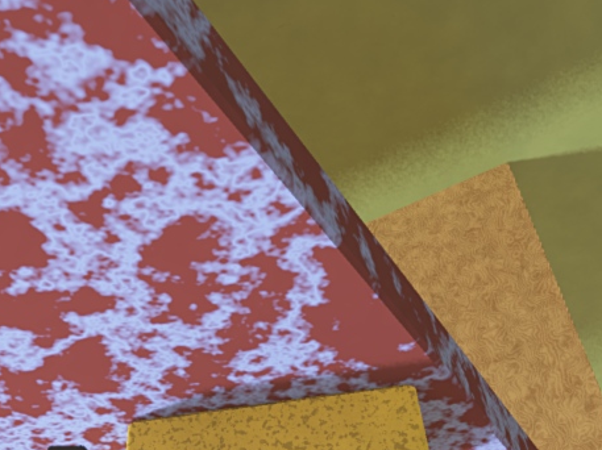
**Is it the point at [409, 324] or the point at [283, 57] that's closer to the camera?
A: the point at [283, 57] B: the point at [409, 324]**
B

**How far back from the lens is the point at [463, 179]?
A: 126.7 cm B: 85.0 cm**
A

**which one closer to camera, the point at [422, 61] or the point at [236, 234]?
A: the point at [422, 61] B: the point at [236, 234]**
B

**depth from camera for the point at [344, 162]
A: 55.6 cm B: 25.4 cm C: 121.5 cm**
C

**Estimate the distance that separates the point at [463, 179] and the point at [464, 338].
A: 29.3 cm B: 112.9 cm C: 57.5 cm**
A

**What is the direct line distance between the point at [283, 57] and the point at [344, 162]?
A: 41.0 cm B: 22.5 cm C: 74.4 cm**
B

